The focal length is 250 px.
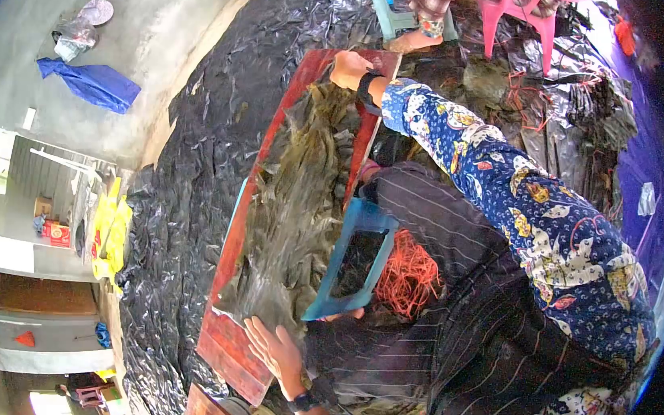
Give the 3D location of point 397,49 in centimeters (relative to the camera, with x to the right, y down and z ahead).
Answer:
(30.8, -70.2, 91.0)

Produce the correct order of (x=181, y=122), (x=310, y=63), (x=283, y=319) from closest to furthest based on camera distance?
(x=283, y=319)
(x=310, y=63)
(x=181, y=122)

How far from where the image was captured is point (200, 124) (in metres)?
1.39

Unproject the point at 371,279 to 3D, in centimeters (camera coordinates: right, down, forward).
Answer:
(12.2, 21.9, 72.5)

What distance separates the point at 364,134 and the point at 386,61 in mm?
184

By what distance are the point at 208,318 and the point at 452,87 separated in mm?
1126

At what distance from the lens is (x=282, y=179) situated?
1.635ft

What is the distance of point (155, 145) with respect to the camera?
160.1 centimetres

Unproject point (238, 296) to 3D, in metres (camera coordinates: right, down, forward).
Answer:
(-0.207, 0.201, 0.497)

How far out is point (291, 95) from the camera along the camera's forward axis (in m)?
0.53

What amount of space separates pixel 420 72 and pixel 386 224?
662 millimetres

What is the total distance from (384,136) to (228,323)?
2.590 ft

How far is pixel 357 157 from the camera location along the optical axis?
0.45 metres

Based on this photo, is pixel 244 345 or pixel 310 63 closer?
pixel 244 345

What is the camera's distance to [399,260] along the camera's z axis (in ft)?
2.68

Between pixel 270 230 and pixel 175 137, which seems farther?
pixel 175 137

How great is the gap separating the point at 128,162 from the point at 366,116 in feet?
7.21

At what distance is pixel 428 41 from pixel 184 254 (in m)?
1.66

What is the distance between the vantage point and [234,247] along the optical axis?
540 mm

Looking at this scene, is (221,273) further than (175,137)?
No

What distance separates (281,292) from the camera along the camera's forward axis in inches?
18.11

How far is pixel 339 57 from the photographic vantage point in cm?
40.6

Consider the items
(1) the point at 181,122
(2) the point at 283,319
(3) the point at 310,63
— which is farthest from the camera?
(1) the point at 181,122
